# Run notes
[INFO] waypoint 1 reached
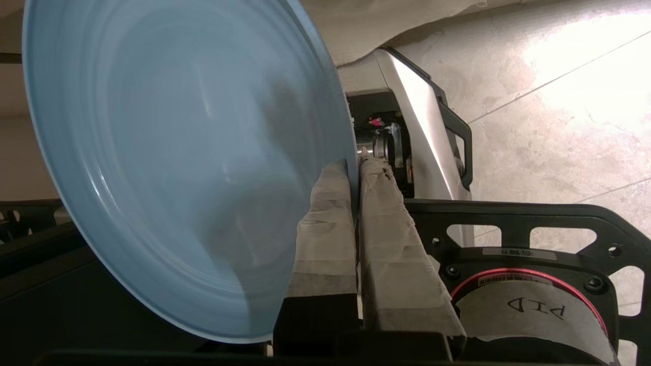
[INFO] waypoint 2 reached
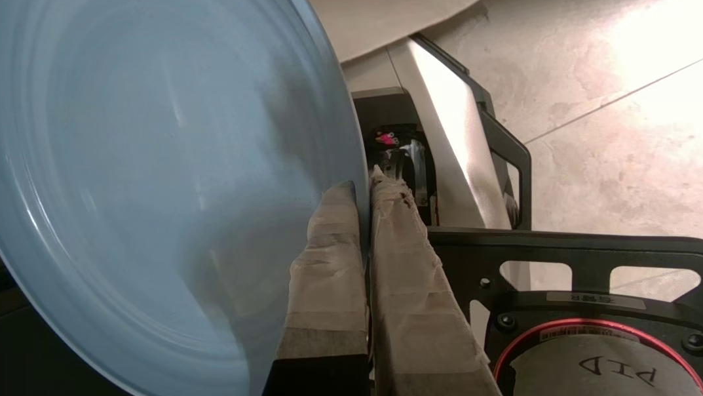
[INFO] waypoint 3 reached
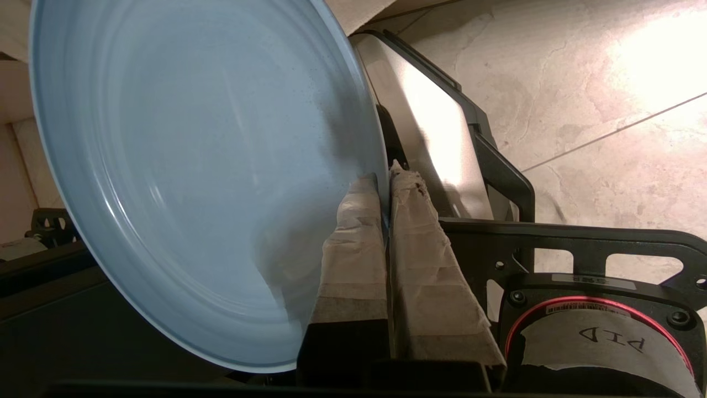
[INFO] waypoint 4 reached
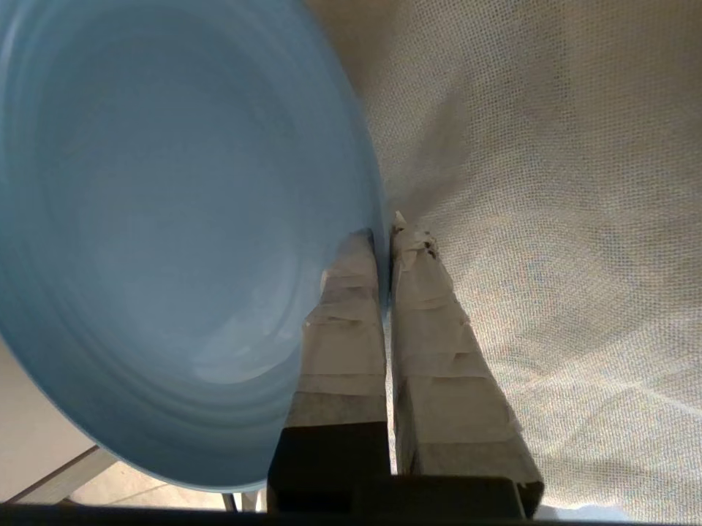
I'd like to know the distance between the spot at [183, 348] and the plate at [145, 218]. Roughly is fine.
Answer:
roughly 6 centimetres
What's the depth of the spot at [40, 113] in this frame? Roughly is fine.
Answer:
roughly 20 centimetres
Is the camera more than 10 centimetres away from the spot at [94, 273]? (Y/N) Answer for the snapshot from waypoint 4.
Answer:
Y
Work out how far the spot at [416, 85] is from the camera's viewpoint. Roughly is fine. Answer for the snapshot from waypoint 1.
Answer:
roughly 75 centimetres
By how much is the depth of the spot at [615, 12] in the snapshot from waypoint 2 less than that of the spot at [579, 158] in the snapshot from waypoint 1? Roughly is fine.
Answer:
14 centimetres
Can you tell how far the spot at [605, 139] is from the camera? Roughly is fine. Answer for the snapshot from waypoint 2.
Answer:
roughly 77 centimetres
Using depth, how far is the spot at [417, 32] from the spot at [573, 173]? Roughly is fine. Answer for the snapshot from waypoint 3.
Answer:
roughly 36 centimetres
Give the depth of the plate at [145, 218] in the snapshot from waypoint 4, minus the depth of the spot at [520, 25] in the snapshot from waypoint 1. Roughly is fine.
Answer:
-60 centimetres
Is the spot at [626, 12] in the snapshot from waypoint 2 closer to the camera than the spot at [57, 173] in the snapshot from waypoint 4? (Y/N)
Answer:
N
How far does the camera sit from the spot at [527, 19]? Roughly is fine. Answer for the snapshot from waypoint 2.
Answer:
roughly 77 centimetres
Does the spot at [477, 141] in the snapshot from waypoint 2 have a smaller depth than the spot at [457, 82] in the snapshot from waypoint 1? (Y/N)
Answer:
Y
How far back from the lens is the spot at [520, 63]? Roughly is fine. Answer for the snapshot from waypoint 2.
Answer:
roughly 79 centimetres
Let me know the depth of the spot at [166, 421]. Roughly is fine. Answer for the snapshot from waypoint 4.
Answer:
roughly 21 centimetres
